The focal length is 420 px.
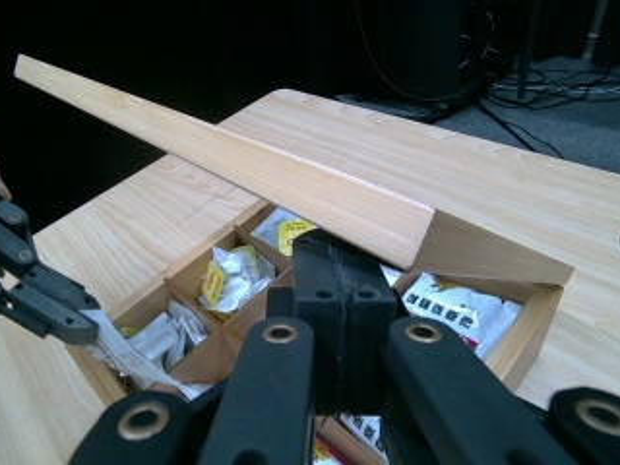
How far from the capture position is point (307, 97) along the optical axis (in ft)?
2.168

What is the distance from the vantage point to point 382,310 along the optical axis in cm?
7.8

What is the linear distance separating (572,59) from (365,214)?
2.402m

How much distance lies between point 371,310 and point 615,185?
442 millimetres

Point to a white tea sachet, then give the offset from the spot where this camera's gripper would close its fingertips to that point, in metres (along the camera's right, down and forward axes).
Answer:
(119, 353), offset (-0.095, 0.051, 0.084)

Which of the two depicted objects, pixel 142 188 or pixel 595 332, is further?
pixel 142 188

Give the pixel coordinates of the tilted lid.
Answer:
(270, 175)

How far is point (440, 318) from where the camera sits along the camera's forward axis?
0.840 feet

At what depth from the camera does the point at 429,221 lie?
0.247 feet

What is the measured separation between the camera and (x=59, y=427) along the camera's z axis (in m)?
0.315

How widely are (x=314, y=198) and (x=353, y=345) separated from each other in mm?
31

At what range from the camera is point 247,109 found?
0.667 meters

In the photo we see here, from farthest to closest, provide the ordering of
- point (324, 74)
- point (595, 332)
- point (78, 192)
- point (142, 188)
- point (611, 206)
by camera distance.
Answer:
point (324, 74), point (78, 192), point (142, 188), point (611, 206), point (595, 332)

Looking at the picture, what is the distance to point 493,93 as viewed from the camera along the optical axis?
1871mm

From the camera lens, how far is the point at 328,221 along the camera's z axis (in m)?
0.087

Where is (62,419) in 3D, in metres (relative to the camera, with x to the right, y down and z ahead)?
(-0.193, 0.147, 0.319)

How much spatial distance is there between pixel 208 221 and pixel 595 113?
1.741 meters

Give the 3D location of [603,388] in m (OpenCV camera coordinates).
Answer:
(0.190, 0.101, 0.280)
